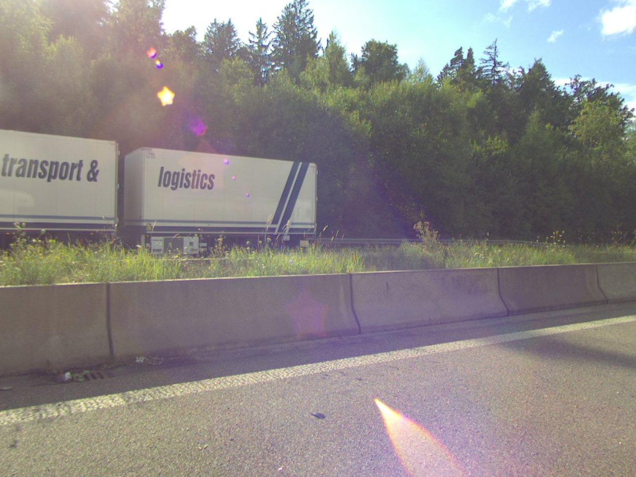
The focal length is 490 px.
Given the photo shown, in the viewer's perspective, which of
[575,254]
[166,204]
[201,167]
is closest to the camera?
[575,254]

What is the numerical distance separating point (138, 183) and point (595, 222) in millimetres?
53771

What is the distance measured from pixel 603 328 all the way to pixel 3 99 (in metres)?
25.9

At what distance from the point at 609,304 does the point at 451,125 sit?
30655 millimetres

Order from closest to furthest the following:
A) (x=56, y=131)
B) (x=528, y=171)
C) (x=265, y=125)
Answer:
1. (x=56, y=131)
2. (x=265, y=125)
3. (x=528, y=171)

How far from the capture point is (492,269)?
31.1 feet

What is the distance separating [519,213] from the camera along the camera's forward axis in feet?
160

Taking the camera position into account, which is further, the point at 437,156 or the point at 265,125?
the point at 437,156

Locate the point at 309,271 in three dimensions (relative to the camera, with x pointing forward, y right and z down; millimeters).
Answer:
(7008, -132, 450)

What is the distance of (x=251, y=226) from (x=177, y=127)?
35.4 ft

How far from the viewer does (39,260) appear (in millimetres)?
5193

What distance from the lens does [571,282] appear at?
11.0m

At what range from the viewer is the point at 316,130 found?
3432 cm

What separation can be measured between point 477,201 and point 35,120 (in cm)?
3598

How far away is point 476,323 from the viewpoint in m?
7.95

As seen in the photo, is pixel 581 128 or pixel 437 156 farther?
pixel 581 128

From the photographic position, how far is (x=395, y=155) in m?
38.7

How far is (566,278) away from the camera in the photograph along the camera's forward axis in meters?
10.9

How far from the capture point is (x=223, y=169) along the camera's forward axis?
721 inches

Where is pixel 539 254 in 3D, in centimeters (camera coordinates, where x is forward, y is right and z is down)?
(1087, 465, 32)

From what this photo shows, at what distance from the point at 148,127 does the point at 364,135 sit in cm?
1519

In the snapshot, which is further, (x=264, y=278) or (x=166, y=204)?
(x=166, y=204)

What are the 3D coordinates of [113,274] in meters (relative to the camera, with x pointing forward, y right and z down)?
(5.62, -2.44, 0.41)
